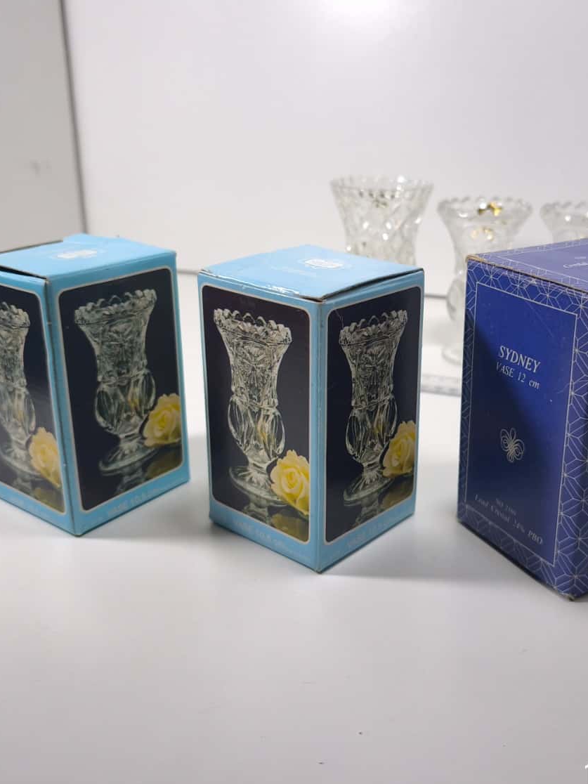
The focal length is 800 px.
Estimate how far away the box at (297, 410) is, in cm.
34.5
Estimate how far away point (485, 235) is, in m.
0.546
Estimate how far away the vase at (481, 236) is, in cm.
57.9
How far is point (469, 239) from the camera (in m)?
0.546
